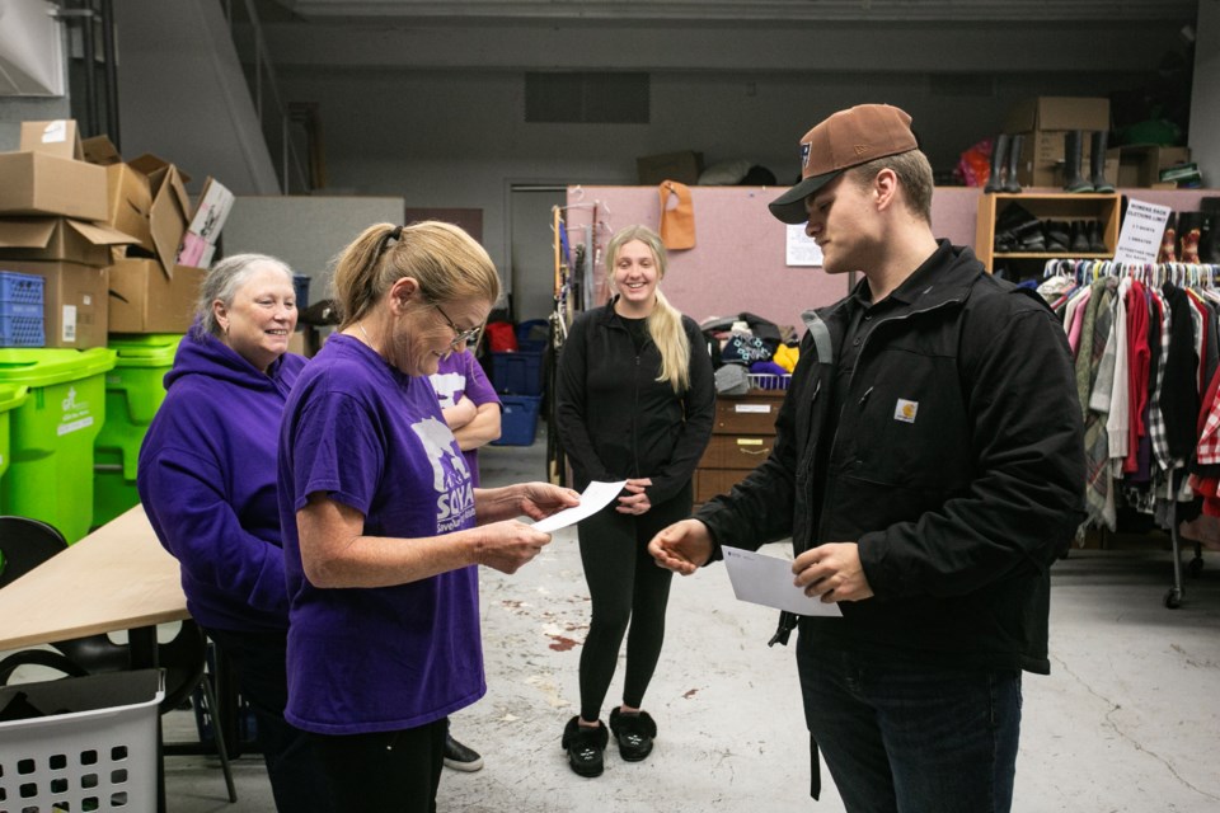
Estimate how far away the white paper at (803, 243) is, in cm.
578.5
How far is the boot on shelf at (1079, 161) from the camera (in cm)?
559.4
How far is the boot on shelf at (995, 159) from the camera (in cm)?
552.7
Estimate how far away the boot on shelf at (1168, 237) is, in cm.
535.2
